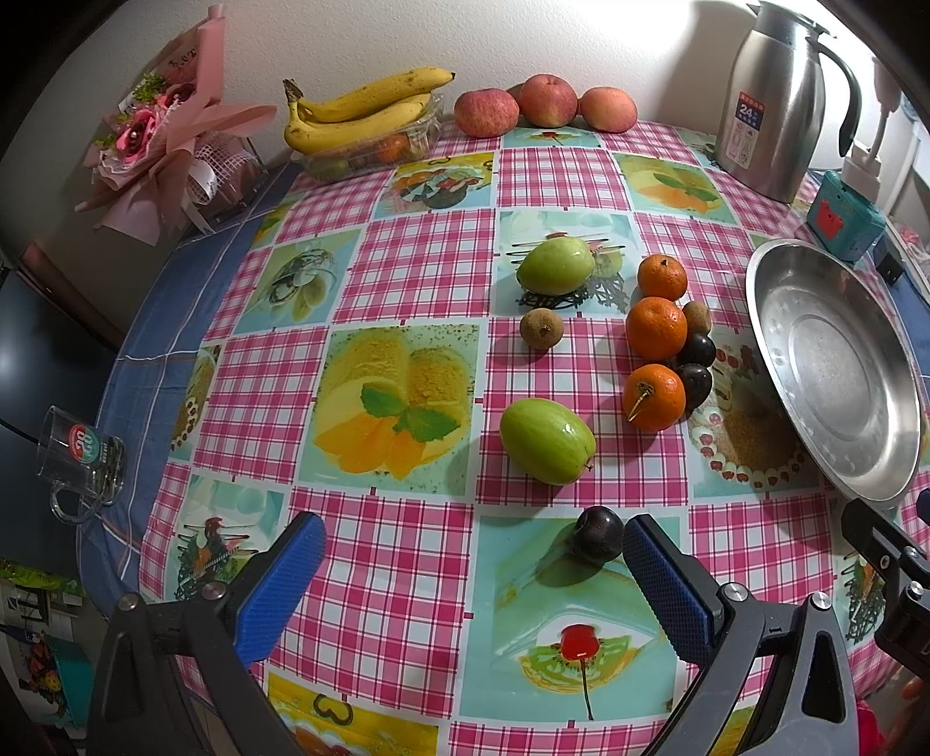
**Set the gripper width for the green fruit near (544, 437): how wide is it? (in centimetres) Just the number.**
4.9

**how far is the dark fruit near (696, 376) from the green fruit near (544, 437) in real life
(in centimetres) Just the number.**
10.2

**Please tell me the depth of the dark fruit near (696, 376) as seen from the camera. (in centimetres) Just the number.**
17.8

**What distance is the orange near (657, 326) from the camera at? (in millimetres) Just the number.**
184

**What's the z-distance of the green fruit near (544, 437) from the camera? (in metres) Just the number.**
0.166

